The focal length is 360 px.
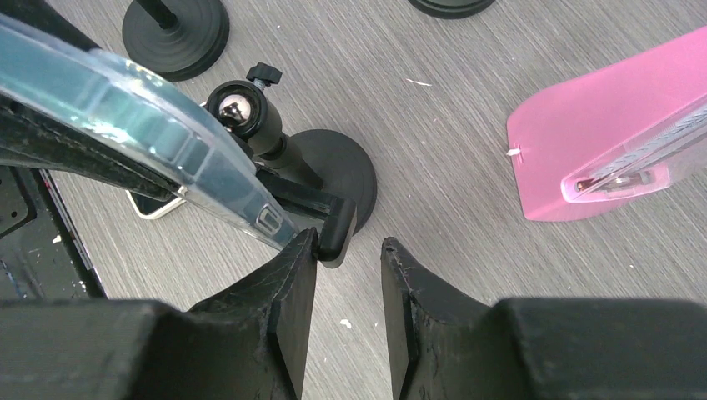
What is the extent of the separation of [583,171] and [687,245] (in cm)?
16.4

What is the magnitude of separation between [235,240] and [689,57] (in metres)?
0.347

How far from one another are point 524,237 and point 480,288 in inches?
2.45

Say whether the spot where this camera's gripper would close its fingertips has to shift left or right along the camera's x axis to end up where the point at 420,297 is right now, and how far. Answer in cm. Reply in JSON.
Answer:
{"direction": "right", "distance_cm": 1.8}

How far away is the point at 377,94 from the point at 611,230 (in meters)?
0.253

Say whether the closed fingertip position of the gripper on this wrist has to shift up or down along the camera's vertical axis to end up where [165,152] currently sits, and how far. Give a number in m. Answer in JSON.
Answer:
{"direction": "up", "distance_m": 0.025}

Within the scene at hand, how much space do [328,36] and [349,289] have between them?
258 mm

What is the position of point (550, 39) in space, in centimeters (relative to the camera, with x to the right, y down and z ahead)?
(19.4, -16.1, 35.6)

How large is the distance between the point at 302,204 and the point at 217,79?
0.297 meters

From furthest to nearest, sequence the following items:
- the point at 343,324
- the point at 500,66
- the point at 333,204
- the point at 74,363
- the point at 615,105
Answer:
1. the point at 500,66
2. the point at 343,324
3. the point at 615,105
4. the point at 333,204
5. the point at 74,363

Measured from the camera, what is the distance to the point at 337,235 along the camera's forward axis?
136 millimetres

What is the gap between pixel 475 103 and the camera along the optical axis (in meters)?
0.352

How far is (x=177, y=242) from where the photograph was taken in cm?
35.6

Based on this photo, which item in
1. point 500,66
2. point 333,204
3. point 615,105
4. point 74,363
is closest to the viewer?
point 74,363

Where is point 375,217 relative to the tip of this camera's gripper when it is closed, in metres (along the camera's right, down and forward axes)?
(0.022, -0.002, 0.195)

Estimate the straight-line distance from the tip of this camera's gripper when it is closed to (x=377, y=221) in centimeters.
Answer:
19.6

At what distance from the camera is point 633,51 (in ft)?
1.140

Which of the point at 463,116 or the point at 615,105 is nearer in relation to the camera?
the point at 615,105

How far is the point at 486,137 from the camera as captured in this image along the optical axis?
0.347m

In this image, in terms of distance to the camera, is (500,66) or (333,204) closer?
(333,204)

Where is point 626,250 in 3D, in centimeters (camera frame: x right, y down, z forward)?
(24.5, 4.5, 32.2)

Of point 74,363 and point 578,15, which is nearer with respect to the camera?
point 74,363

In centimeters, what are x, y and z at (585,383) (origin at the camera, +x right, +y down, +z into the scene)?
(1.9, 1.5, 3.0)

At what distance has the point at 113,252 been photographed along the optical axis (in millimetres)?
359

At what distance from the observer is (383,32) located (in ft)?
1.216

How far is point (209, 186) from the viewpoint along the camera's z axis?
2.75 inches

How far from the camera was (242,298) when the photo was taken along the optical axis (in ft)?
0.263
